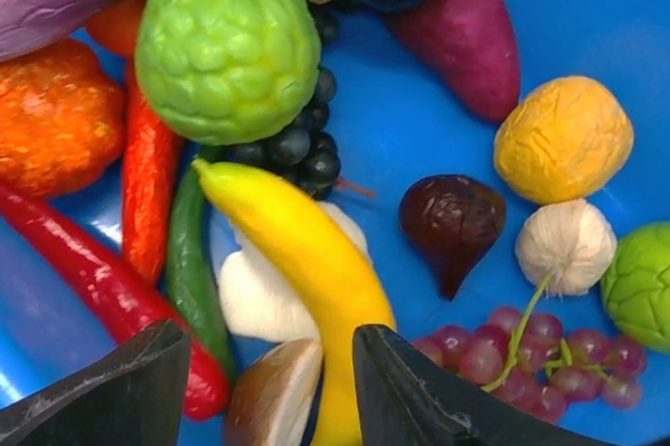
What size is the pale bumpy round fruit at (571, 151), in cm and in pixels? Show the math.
Physical size ≈ 5.5 cm
Endpoints: (522, 102), (604, 184)
Size in pixels = √((604 − 522)² + (184 − 102)²) = 116 px
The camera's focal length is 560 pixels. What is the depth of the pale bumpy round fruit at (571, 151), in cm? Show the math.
Depth = focal length × physical size ÷ size in pixels = 560 × 5.5 ÷ 116 = 26.6 cm
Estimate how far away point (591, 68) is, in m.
0.27
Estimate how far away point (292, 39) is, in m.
0.20
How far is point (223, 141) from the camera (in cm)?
22.1
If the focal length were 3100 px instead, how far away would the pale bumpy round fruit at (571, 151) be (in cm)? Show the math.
Depth = focal length × physical size ÷ size in pixels = 3100 × 5.5 ÷ 116 = 147.0 cm
